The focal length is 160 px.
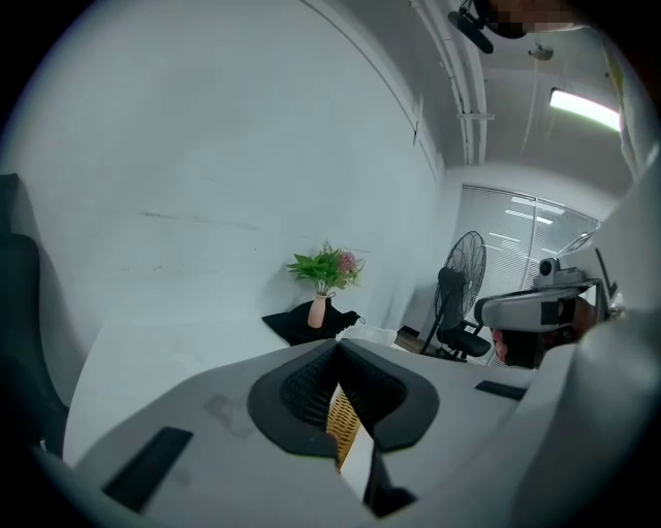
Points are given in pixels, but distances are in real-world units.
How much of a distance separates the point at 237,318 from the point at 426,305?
2.366 metres

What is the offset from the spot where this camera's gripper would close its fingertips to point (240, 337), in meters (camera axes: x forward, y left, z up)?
(0.276, 0.276, -0.163)

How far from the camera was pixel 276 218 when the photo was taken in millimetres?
469

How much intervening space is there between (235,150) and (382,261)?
1.006 m

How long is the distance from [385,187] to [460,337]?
1636 millimetres

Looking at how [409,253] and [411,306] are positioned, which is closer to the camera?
[409,253]

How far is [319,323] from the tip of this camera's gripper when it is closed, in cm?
48.1

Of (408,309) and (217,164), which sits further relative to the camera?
(408,309)

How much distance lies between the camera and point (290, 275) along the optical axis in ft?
1.859

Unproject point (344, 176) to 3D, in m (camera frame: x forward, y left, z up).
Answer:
(0.616, -0.050, 0.371)

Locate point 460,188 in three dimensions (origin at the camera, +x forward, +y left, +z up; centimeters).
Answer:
(176.6, -185.3, 109.5)

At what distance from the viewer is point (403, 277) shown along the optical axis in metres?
1.512

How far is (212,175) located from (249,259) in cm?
25.7

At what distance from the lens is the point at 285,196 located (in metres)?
0.469

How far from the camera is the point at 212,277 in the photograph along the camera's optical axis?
0.375 meters

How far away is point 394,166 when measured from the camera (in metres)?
0.870

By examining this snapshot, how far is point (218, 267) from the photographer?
0.382m

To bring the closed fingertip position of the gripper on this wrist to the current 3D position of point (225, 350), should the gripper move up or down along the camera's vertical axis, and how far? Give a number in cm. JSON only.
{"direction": "down", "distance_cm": 17.2}

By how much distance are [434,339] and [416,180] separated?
82.46 inches

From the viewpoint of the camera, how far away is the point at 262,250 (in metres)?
0.467

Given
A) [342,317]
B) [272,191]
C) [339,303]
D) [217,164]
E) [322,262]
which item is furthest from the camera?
[339,303]

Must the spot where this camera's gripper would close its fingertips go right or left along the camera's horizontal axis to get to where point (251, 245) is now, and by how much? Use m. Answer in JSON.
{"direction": "left", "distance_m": 0.254}

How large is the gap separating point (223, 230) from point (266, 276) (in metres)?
0.203

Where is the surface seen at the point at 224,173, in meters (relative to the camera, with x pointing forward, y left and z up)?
(0.327, 0.283, 0.235)

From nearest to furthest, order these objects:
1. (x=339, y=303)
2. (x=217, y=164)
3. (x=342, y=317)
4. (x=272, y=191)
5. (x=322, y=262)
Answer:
1. (x=217, y=164)
2. (x=272, y=191)
3. (x=322, y=262)
4. (x=342, y=317)
5. (x=339, y=303)

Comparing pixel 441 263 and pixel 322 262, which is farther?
pixel 441 263

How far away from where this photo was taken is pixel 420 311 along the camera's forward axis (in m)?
2.087
